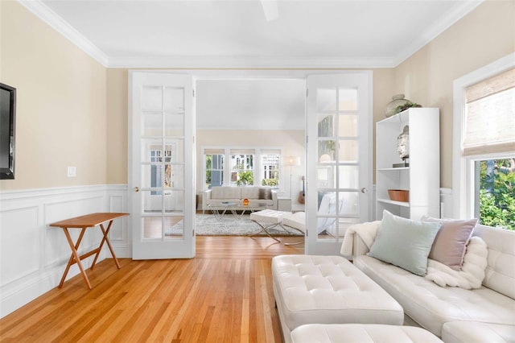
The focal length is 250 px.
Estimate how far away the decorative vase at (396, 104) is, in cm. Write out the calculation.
Edges: (384, 113), (404, 95)
Actual span ≈ 29.7 cm
Apparent span = √((404 − 384)² + (113 − 95)²) = 27 px
Depth = focal length × actual span / apparent span = 250 × 29.7 / 27 = 275.0 cm
